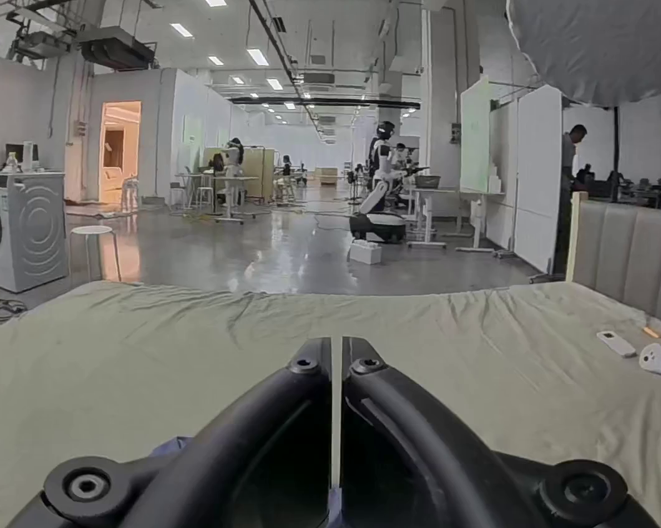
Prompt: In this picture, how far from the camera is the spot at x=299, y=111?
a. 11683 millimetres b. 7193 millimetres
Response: b. 7193 millimetres

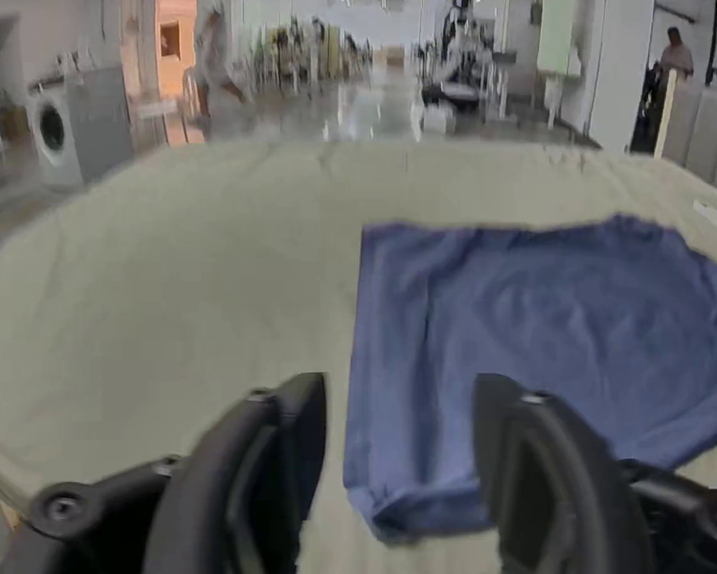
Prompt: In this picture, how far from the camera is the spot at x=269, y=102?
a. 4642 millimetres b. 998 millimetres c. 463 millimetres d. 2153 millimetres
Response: a. 4642 millimetres

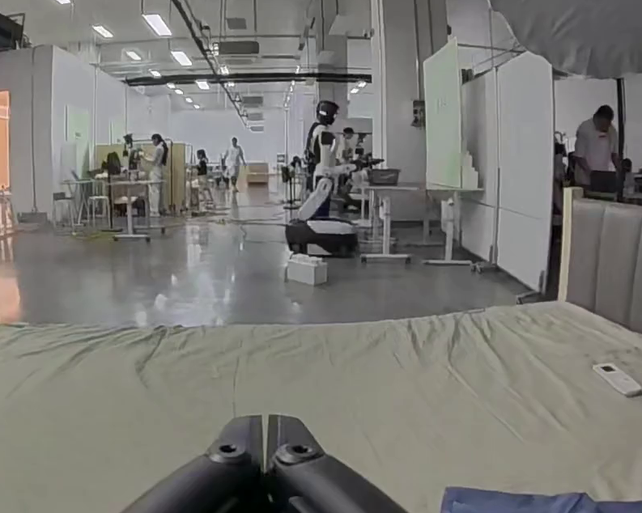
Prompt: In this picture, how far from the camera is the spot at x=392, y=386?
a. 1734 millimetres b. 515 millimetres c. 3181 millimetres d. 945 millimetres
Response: d. 945 millimetres

